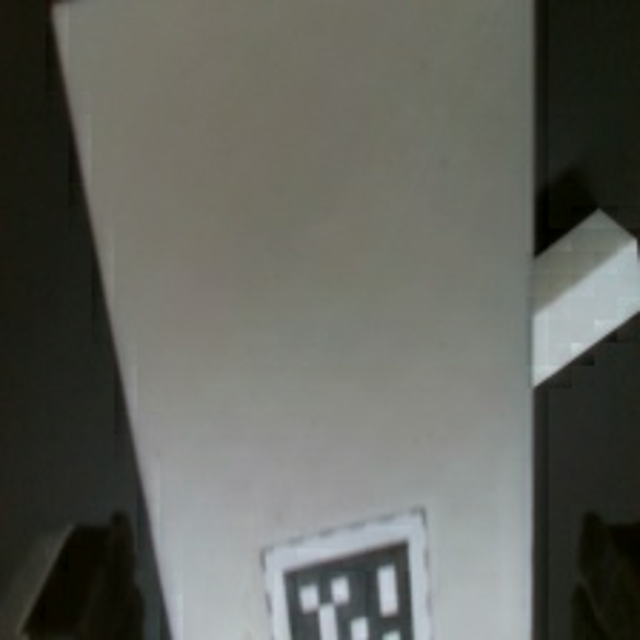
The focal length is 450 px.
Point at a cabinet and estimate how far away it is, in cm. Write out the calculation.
Location: (315, 287)
Opposite edges: (112, 319), (527, 319)
Apparent size = 527 - 112 = 415 px
Actual size ~ 5.7 cm
Distance = focal length * actual size / apparent size = 450 * 5.7 / 415 = 6.2 cm
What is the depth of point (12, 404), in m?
0.248
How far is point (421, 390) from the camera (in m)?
0.065
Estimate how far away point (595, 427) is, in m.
0.256
